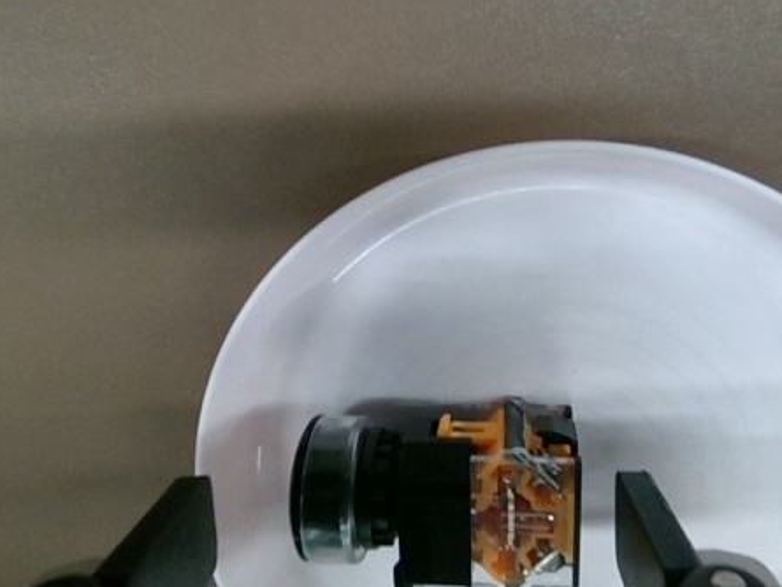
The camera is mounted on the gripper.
Which way should you move, and how far in each direction, so you point directly at the white plate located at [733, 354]? -> Right by 3.1 inches and up by 1.2 inches.
